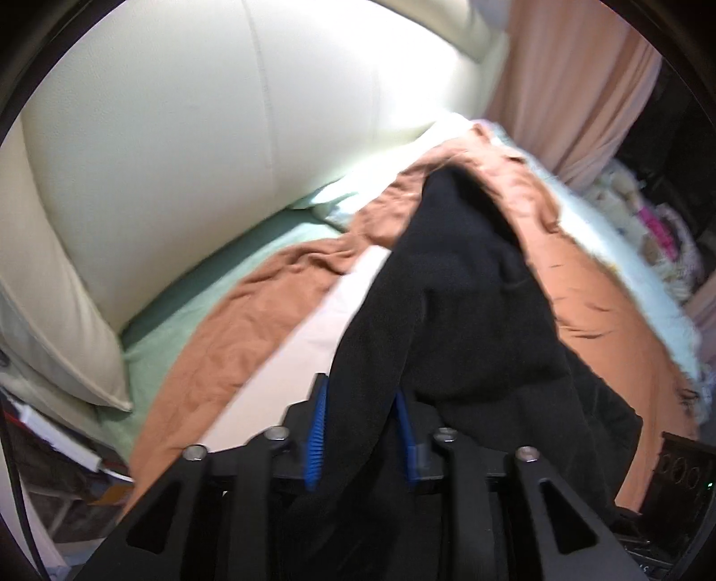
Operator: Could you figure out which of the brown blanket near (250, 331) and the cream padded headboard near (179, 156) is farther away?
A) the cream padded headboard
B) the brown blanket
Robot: B)
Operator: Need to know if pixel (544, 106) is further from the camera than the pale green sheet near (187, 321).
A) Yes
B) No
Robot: A)
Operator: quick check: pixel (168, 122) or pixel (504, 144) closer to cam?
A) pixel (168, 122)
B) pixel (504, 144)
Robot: A)
